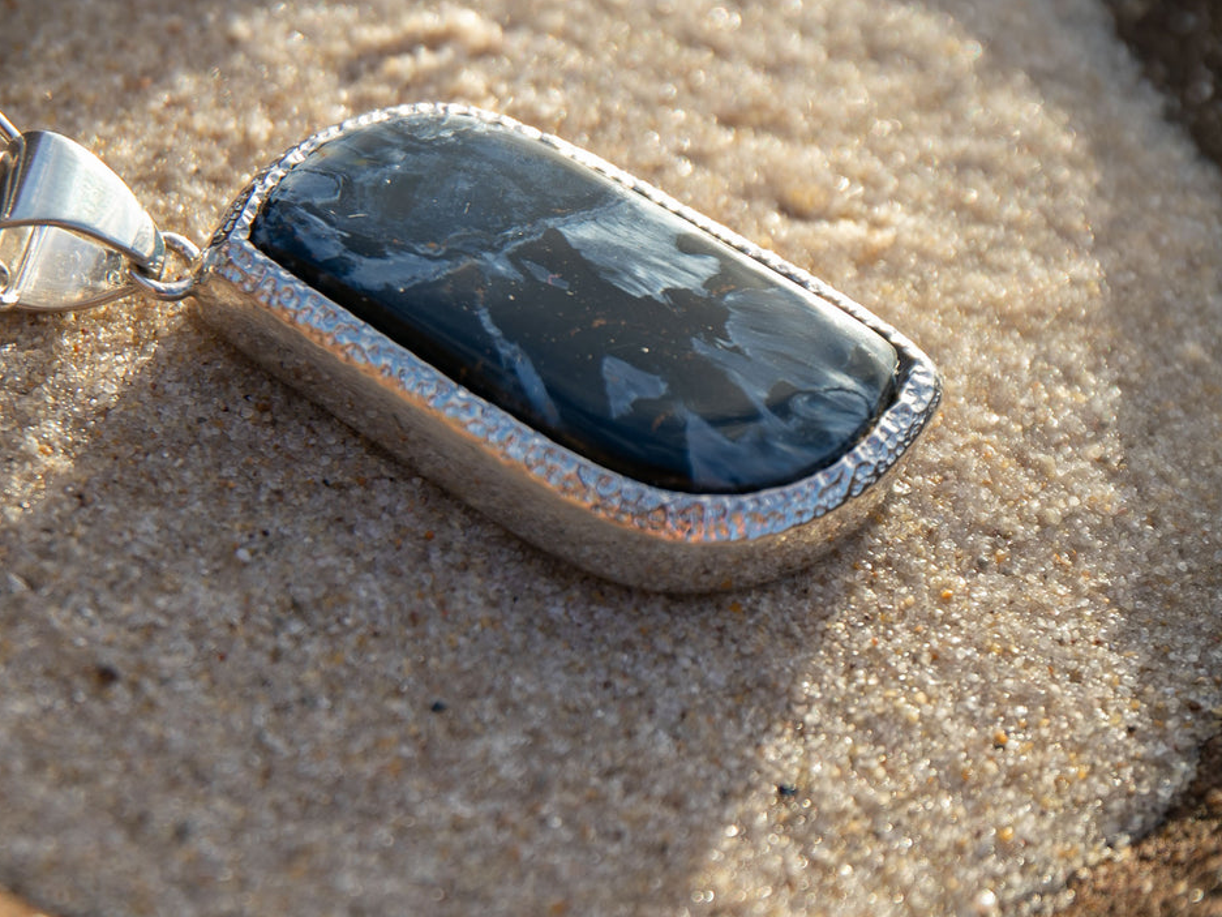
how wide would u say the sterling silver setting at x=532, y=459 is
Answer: approximately 0.016 meters
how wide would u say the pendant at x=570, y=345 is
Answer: approximately 0.016 meters
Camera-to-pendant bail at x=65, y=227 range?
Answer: approximately 0.091 meters
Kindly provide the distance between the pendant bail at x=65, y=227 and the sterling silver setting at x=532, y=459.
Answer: approximately 0.025 meters
